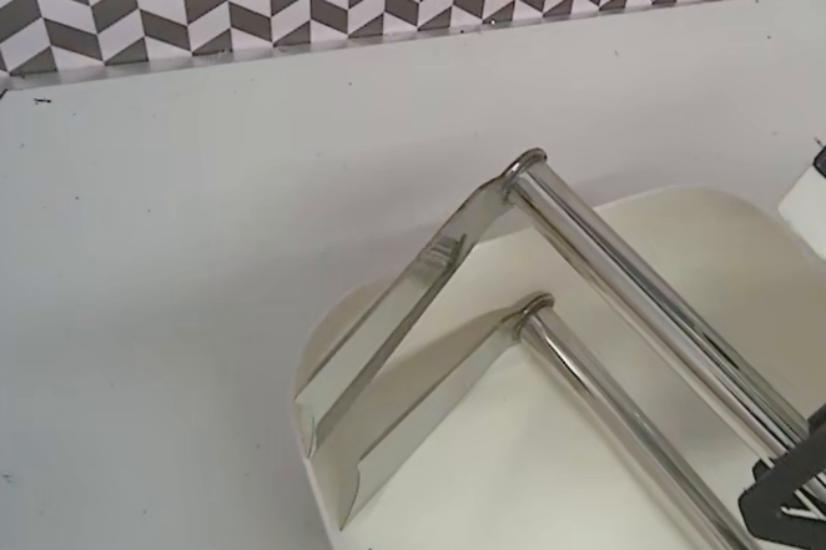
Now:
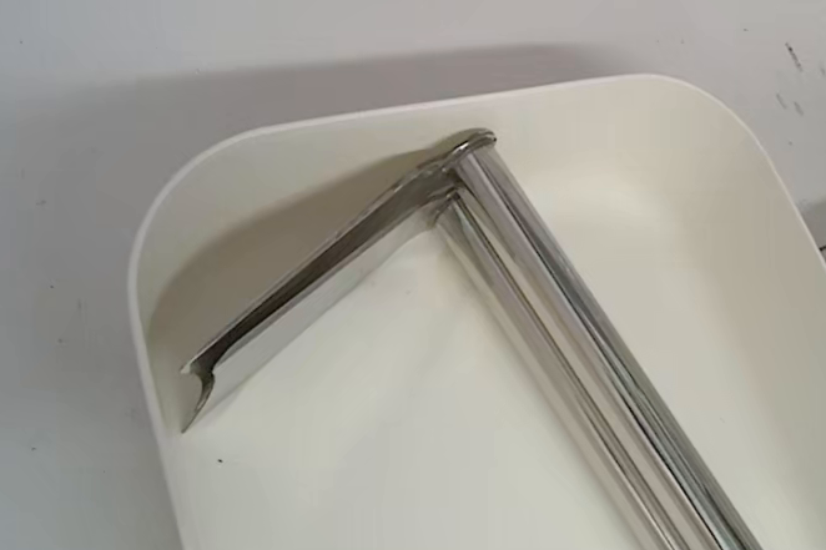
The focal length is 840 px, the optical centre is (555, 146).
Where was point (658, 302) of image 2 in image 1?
hidden
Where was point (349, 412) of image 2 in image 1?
[474, 504]
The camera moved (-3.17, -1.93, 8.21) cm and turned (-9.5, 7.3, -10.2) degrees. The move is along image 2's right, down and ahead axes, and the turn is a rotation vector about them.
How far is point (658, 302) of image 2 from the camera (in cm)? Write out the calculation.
Same point in image 1: hidden, so can't triangulate
Estimated depth ≈ 41.8 cm
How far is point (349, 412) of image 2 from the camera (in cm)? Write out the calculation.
Same point in image 1: (474, 504)
Lens distortion: small, but non-square pixels can throw off triangulation
Estimated depth ≈ 33.1 cm
